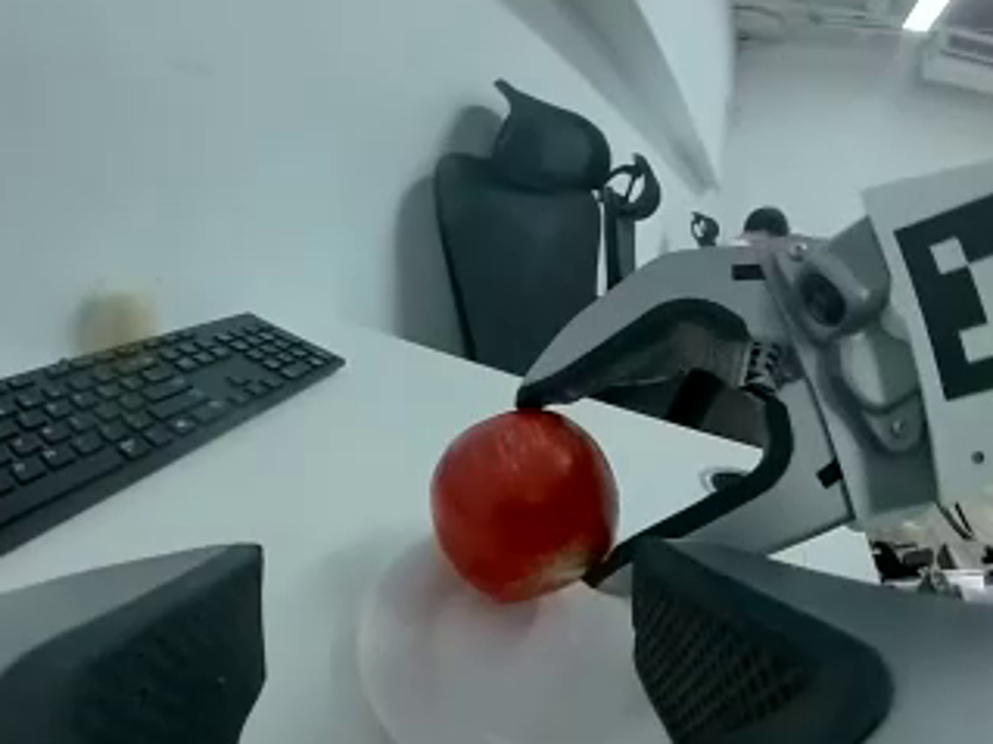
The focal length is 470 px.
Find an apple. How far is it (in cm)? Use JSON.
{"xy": [518, 505], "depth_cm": 15.8}
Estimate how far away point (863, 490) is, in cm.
11.6
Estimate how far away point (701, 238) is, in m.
2.634
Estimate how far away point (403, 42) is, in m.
0.630
